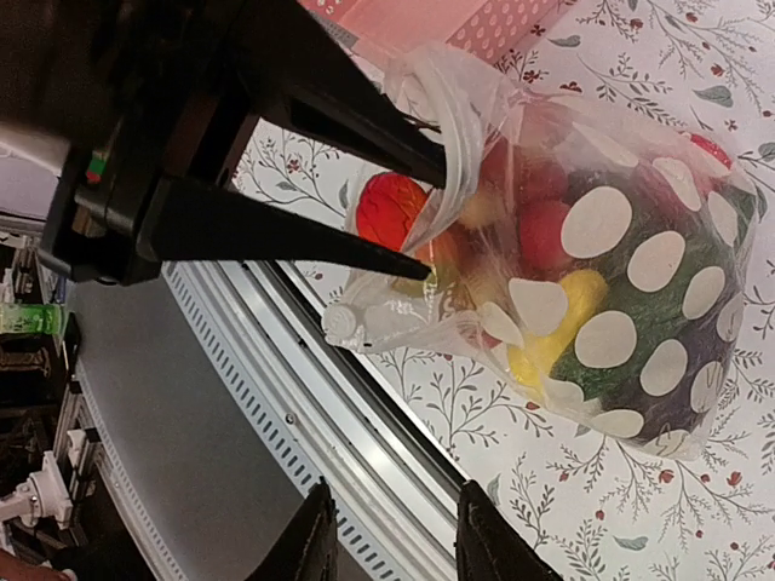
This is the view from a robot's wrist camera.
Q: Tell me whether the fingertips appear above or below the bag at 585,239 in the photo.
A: Below
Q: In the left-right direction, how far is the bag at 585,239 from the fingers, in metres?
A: Right: 0.071 metres
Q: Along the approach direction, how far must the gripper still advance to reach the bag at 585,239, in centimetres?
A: About 7.1 centimetres
